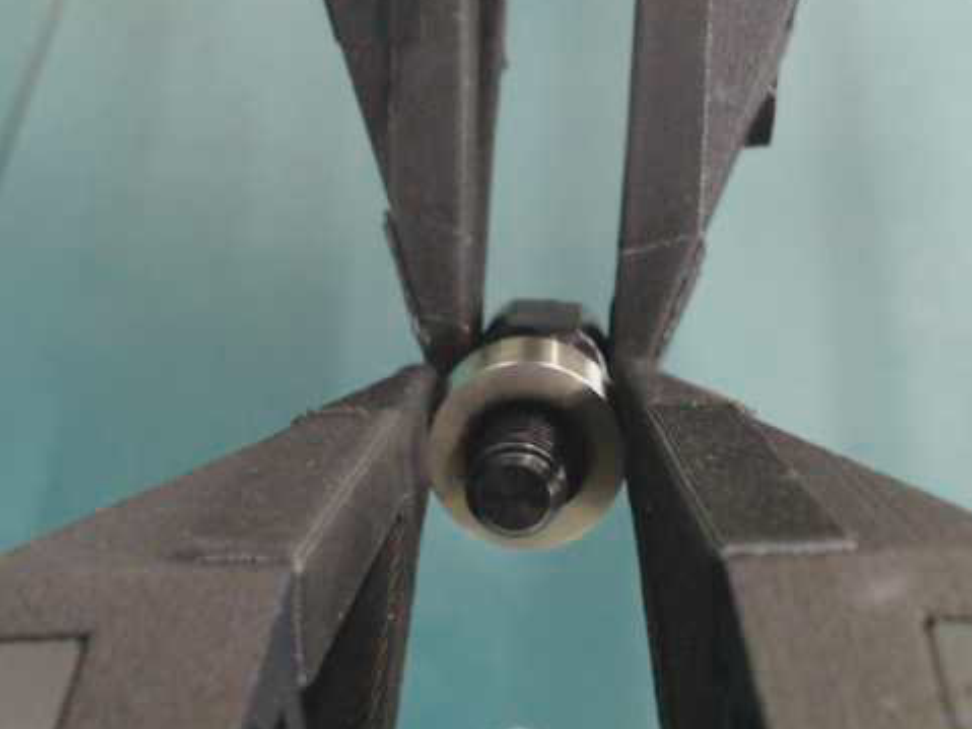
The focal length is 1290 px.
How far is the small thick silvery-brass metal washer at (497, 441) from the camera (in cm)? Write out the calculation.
True size ~ 2.2 cm
Edge pixels: (431, 441), (619, 441)
Size in pixels = 619 - 431 = 188 px
Distance = focal length * true size / size in pixels = 1290 * 2.2 / 188 = 15.1 cm
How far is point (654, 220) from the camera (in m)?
0.160
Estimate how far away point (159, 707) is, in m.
0.073
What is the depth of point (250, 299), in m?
0.322
